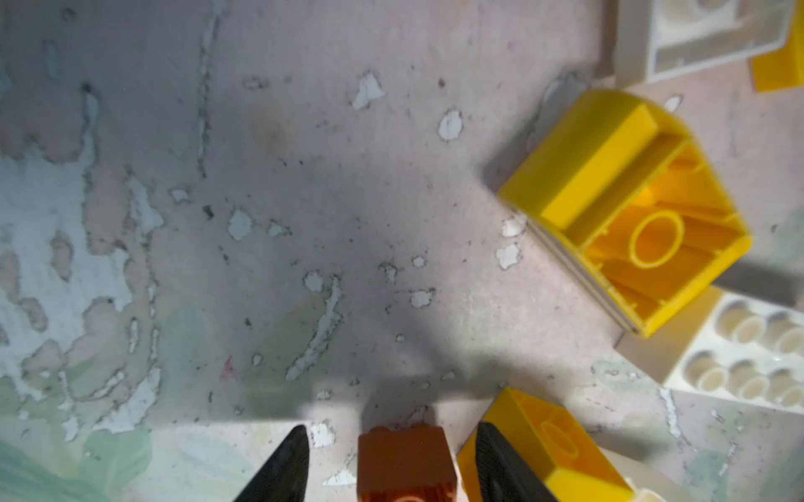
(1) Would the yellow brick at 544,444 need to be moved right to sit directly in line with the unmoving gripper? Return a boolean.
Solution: False
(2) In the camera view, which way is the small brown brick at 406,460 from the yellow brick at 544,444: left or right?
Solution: Left
